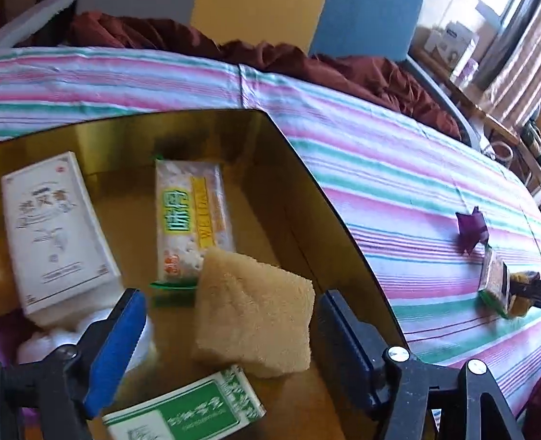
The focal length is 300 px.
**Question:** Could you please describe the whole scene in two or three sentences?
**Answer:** A brown container with a dark rim sits on a striped cloth and holds several items, including a tan-wrapped package, a white box with grey markings and a green-and-white pack. Two black gripper fingers reach in from the bottom of the view. A crumpled dark reddish-brown cloth lies behind the container, and a few small items rest on the striped cloth to the right.

**Question:** What's the distance to the green-and-white box at (184, 420) from the camera position? (in cm) No need to be exact.
**Answer:** Looks like 11cm.

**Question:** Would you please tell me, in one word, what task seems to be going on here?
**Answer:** Sorting

**Question:** Say which is nearer to the lens: the point at (309, 185) or point (125, 317).
**Answer:** Going with point (125, 317).

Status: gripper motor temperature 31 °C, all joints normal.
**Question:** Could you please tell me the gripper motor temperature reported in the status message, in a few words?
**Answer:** It is 31 °C.

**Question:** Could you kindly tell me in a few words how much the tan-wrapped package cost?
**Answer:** Sorry, I can't tell its price.

